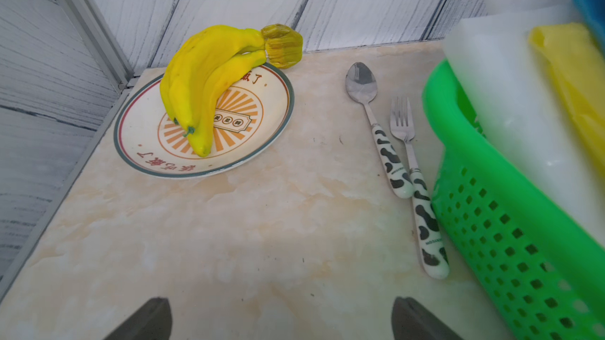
### Teleop check: in the wrist view, should I jog up or down to line up with the spoon near x=361, y=85, and how far? No need to be exact.
up 46 millimetres

### Determine whether the fork near x=403, y=129 is positioned to the right of the gripper in the frame.
yes

### Tell me the along-axis distance from the gripper's tips to the fork near x=403, y=129. No need to be exact.
~166 millimetres

### Going 100 millimetres along the direction the fingers point: short of the spoon near x=361, y=85 still?
yes

### Tell me the sideways offset of the spoon near x=361, y=85 relative to the end effector. No need to be exact.
right 101 millimetres

